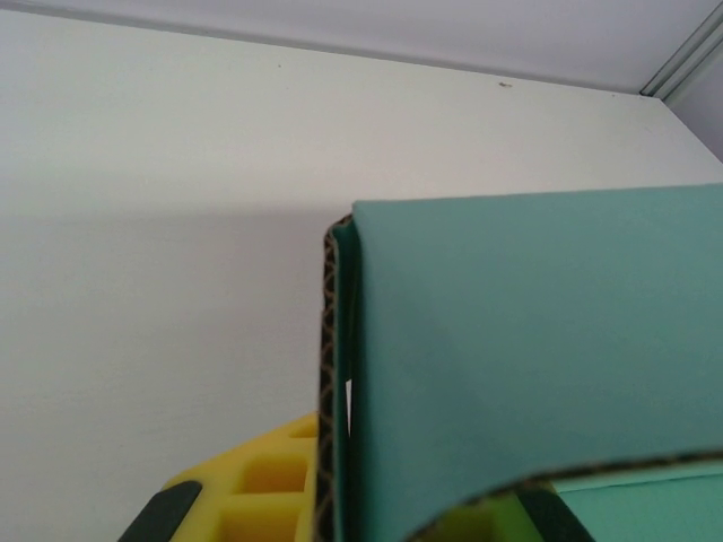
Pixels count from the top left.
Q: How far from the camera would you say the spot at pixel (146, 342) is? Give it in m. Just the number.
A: 0.22
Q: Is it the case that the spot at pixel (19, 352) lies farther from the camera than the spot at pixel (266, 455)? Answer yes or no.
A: yes
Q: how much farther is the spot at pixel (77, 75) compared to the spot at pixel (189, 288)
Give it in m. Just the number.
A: 0.06
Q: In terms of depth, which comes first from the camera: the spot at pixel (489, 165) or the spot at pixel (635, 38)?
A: spot at pixel (489, 165)
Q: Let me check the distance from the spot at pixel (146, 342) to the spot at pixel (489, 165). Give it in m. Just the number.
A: 0.33
